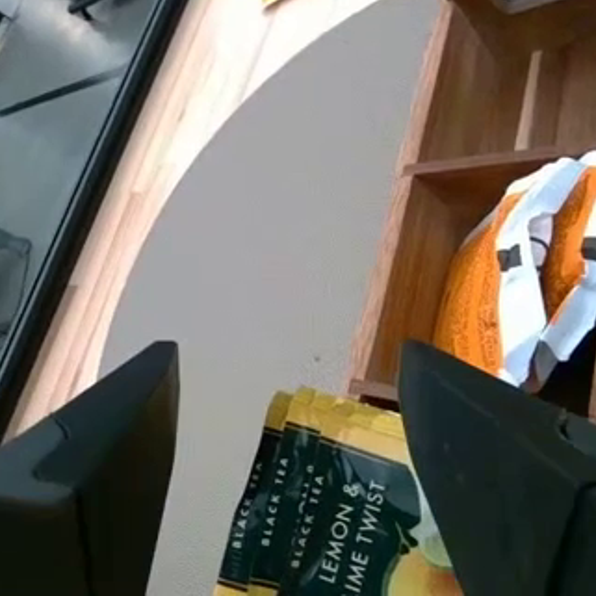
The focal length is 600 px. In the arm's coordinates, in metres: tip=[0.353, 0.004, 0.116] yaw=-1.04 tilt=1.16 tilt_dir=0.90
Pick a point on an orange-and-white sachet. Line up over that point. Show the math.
Orange-and-white sachet: pixel (537, 262)
Spot straight below the gripper: (526, 520)
Error right in the picture ~ 0.037 m
Error up in the picture ~ 0.042 m
Picture right, in the arm's axes = (cos(yaw), sin(yaw)) = (cos(-1.04), sin(-1.04)) = (0.506, -0.862)
Picture up, in the arm's axes = (-sin(yaw), cos(yaw)) = (0.862, 0.506)
Move = error right * picture right + error up * picture up = 0.037 * (0.506, -0.862) + 0.042 * (0.862, 0.506) = (0.055, -0.011) m
Goal = tip + move = (0.353, 0.004) + (0.055, -0.011) = (0.408, -0.007) m
Length of the move = sqrt(0.055**2 + (-0.011)**2) = 0.056 m
Lined up to begin with (within 0.02 m)? 0.056 >= 0.02, so no
